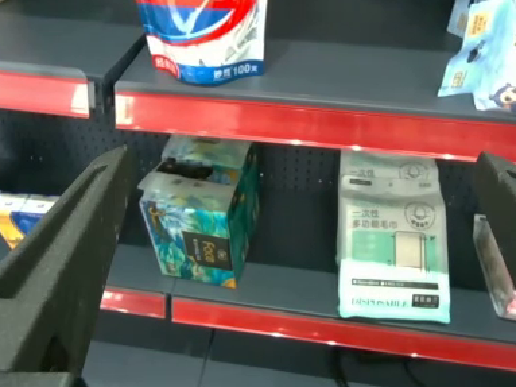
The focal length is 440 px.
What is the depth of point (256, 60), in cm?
46.6
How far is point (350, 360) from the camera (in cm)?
97.0
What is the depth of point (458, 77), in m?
0.440
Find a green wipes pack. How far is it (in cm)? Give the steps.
Location: (391, 246)
Edge pixels: (338, 235), (444, 239)
Size in the image = √((444 − 338)² + (239 − 235)²) = 106 px
Real size ≈ 16.6 cm
Distance from the camera = focal length × real size ÷ size in the image = 440 × 16.6 ÷ 106 = 68.9 cm
